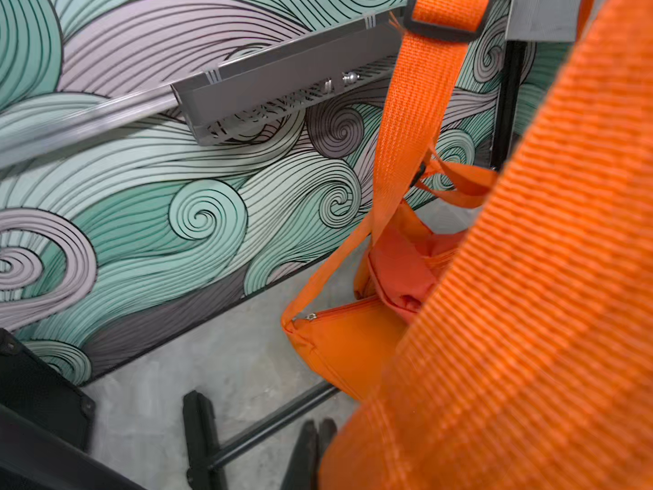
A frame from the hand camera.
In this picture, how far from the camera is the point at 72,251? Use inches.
Somewhere near 20 in.

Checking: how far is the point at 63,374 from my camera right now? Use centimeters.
I'd estimate 57 cm.

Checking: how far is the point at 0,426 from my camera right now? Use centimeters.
15 cm from the camera.

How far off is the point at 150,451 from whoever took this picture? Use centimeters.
The point at 150,451 sits about 44 cm away.

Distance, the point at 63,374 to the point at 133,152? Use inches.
Roughly 17 in in a straight line.

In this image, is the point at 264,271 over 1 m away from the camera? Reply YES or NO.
NO

